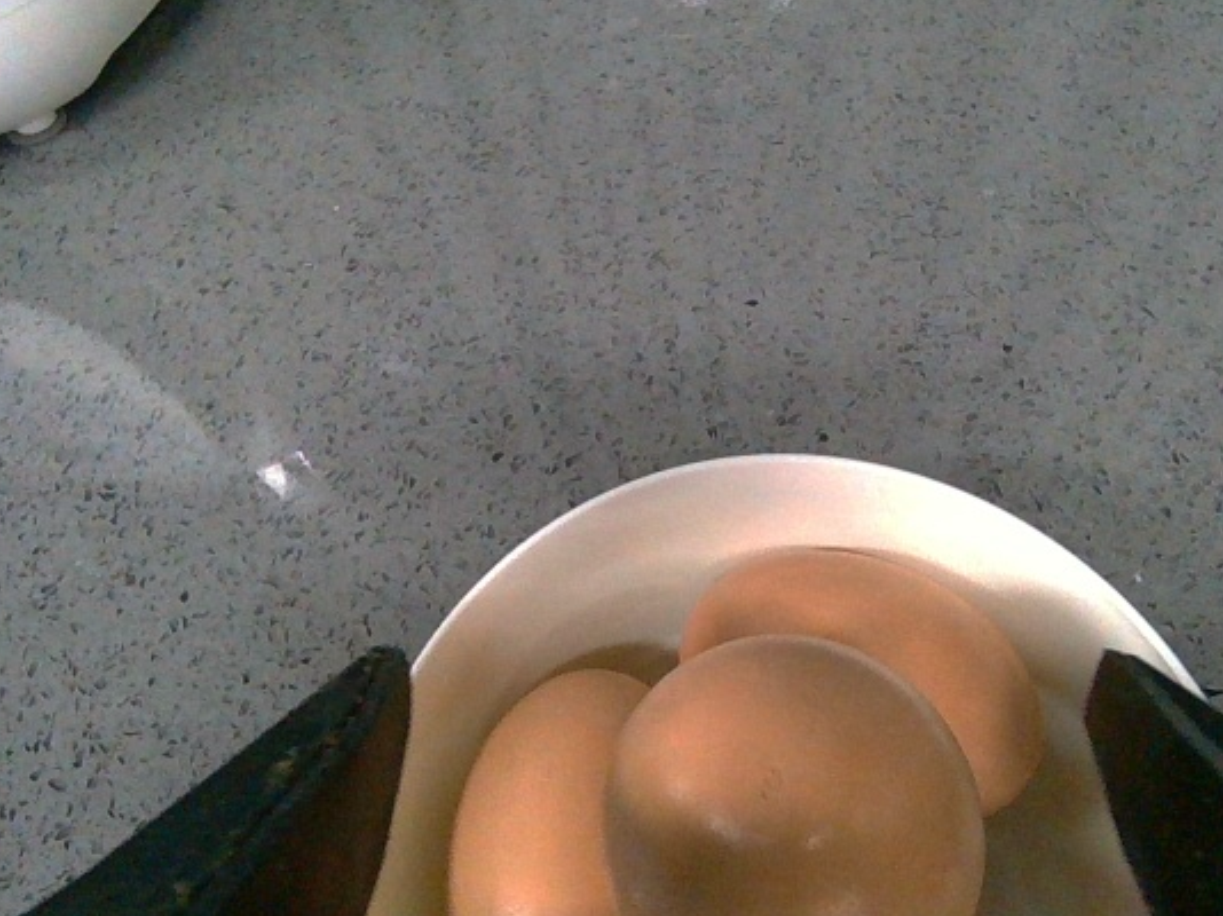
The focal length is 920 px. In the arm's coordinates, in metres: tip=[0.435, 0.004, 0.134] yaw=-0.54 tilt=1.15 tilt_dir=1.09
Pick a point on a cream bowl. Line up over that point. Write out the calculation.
Cream bowl: pixel (592, 578)
Going straight down, the gripper lands at: (732, 678)
Error right in the image ≈ -0.022 m
Error up in the image ≈ 0.030 m
Image right, in the arm's axes = (cos(yaw), sin(yaw)) = (cos(-0.54), sin(-0.54)) = (0.858, -0.514)
Image up, in the arm's axes = (-sin(yaw), cos(yaw)) = (0.514, 0.858)
Move = error right * image right + error up * image up = -0.022 * (0.858, -0.514) + 0.030 * (0.514, 0.858) = (-0.003, 0.037) m
Goal = tip + move = (0.435, 0.004) + (-0.003, 0.037) = (0.432, 0.041) m
Distance to move = sqrt((-0.003)^2 + 0.037^2) = 0.037 m
Lined up before the move (within 0.02 m)? 0.037 >= 0.02, so no
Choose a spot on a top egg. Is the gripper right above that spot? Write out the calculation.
Top egg: pixel (798, 816)
Going straight down, the gripper lands at: (732, 678)
Error right in the image ≈ 0.005 m
Error up in the image ≈ -0.017 m
Image right, in the arm's axes = (cos(yaw), sin(yaw)) = (cos(-0.54), sin(-0.54)) = (0.858, -0.514)
Image up, in the arm's axes = (-sin(yaw), cos(yaw)) = (0.514, 0.858)
Move = error right * image right + error up * image up = 0.005 * (0.858, -0.514) + (-0.017) * (0.514, 0.858) = (-0.004, -0.017) m
Goal = tip + move = (0.435, 0.004) + (-0.004, -0.017) = (0.431, -0.013) m
Distance to move = sqrt((-0.004)^2 + (-0.017)^2) = 0.017 m
Lined up (within 0.02 m)? 0.017 < 0.02, so yes
